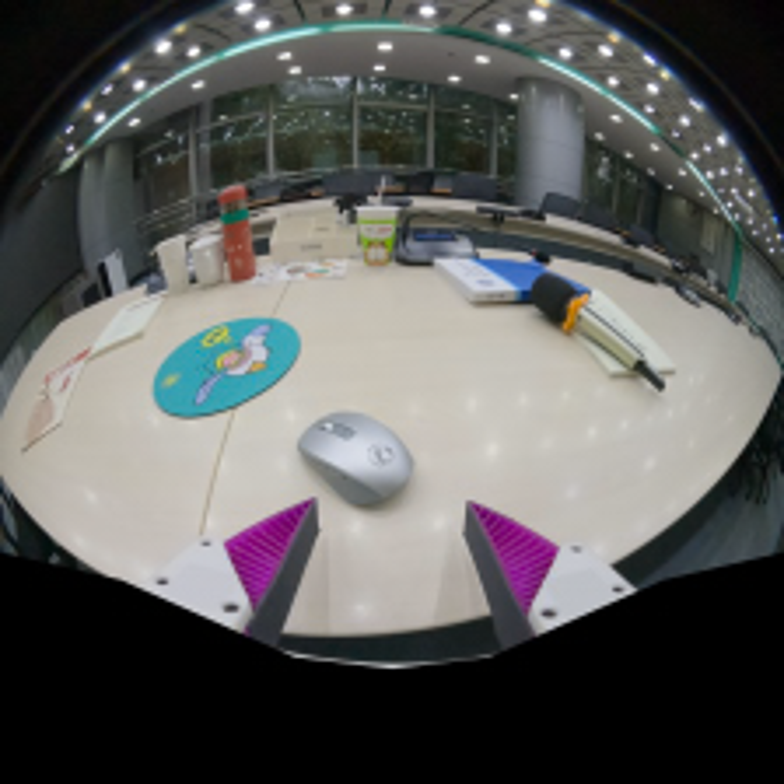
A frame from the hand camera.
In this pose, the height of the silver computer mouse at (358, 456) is 0.034 m.
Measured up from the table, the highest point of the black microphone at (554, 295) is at 0.067 m.
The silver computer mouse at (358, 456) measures 0.058 m across.
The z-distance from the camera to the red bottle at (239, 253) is 0.564 m.
